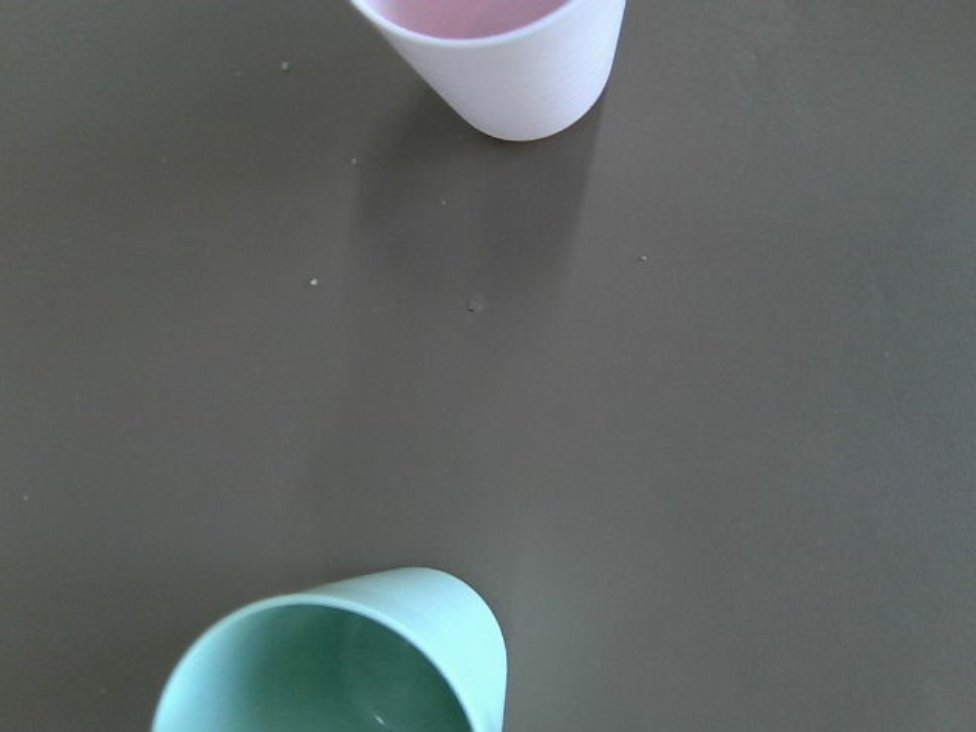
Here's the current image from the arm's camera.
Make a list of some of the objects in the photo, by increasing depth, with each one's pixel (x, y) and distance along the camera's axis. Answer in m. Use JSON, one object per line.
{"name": "pink cup", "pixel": [513, 69], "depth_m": 0.173}
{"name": "light green cup", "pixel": [412, 648], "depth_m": 0.223}

